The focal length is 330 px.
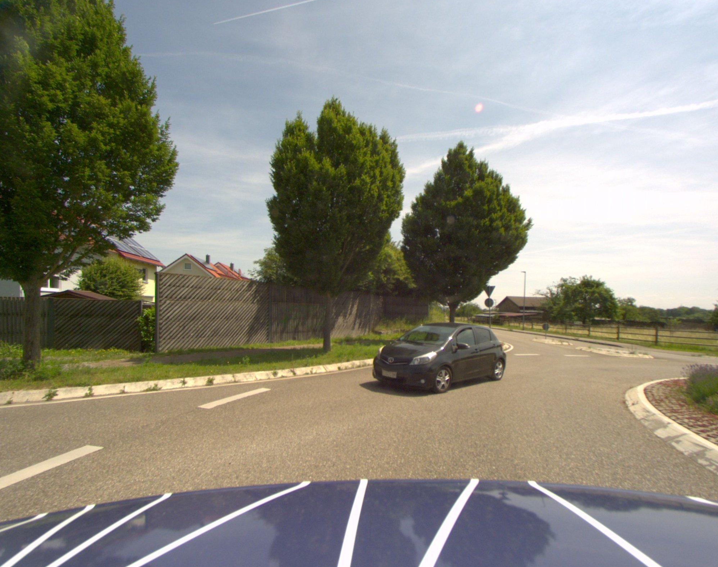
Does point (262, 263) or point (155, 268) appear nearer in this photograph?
point (262, 263)

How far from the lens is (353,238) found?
522 inches

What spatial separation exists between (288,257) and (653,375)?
1366 centimetres

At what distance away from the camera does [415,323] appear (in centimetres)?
2577

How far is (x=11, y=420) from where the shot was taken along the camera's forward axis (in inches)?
196

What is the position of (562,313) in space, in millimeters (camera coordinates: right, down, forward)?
(30100, 4480, 47489)

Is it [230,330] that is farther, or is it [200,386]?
[230,330]

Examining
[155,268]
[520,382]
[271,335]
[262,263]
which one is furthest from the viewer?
[155,268]

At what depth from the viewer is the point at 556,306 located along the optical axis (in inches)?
1948

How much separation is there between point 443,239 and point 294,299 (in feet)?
27.1

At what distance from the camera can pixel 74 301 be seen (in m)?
13.8

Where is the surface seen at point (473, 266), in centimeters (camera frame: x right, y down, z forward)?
(578, -80, 1661)

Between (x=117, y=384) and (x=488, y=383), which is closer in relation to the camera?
(x=117, y=384)

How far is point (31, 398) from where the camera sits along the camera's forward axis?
5.73 m

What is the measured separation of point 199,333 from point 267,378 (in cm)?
623

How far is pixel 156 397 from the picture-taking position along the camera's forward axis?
6.34 m

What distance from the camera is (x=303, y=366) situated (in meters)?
9.41

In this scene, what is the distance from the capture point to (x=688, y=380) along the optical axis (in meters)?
6.49

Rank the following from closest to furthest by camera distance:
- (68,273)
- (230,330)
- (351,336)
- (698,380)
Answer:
(698,380)
(68,273)
(230,330)
(351,336)

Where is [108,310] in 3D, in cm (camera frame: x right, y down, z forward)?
(-1039, 114, 1372)

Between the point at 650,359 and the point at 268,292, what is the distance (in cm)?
2026

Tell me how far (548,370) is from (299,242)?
984 centimetres

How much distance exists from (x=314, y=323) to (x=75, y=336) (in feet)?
33.3
